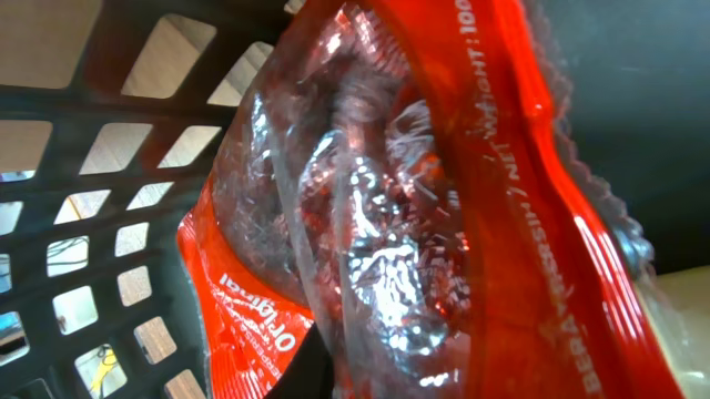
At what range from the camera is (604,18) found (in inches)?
3.10

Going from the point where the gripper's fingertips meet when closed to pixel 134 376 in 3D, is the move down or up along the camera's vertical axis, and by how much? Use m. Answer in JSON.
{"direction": "down", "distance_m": 0.044}

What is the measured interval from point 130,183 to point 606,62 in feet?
0.49

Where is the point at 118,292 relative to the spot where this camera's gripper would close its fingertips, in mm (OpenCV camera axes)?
(-106, 7, 65)

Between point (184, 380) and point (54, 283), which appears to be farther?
point (184, 380)

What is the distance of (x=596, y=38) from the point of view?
0.265ft

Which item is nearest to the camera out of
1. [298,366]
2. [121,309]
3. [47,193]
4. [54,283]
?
[298,366]

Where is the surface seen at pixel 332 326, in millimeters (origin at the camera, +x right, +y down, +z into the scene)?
(-5, 27, 78)

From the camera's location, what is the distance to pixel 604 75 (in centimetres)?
8.2

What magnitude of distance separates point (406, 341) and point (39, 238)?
0.14 metres

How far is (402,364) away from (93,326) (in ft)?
0.49

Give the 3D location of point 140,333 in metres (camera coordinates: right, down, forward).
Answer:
(-0.099, 0.061, 0.165)

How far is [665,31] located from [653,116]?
0.02 meters

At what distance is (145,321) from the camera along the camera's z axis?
167mm

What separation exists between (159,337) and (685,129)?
205mm

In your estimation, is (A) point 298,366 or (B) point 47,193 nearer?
(A) point 298,366

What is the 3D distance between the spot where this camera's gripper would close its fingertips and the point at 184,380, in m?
0.12

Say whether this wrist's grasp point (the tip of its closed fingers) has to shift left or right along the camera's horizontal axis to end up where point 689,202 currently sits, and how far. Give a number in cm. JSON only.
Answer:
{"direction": "right", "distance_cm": 7.6}

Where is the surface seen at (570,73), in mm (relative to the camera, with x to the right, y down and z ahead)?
(51, -30, 85)

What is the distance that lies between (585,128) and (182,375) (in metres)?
0.19

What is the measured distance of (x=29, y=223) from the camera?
117mm

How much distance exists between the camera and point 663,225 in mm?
84

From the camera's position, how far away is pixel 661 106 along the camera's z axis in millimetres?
79

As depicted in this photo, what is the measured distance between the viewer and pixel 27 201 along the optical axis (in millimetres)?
108

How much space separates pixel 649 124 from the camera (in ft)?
0.27

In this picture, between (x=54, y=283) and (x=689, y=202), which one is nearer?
(x=689, y=202)

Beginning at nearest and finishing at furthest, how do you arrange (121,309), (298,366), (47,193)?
(298,366) → (47,193) → (121,309)
